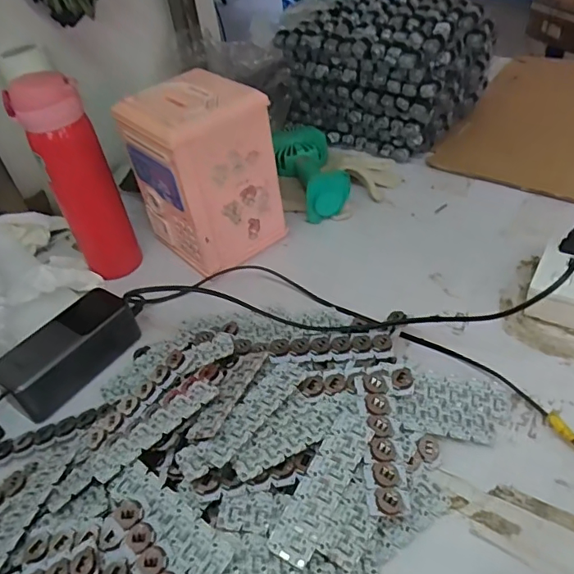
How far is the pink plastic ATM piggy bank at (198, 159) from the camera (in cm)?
59.0
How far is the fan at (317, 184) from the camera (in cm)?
70.1
